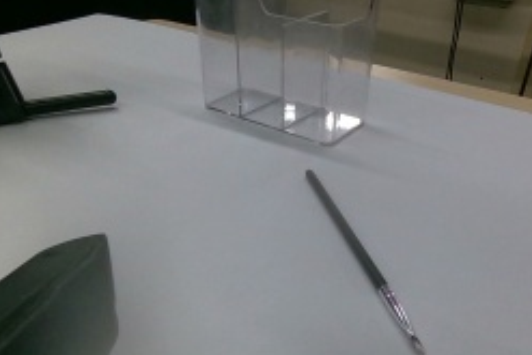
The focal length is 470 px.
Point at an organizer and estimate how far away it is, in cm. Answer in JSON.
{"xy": [285, 24], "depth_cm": 30.9}
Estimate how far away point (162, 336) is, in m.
0.195
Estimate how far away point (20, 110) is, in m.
0.355
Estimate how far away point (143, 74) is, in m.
0.457
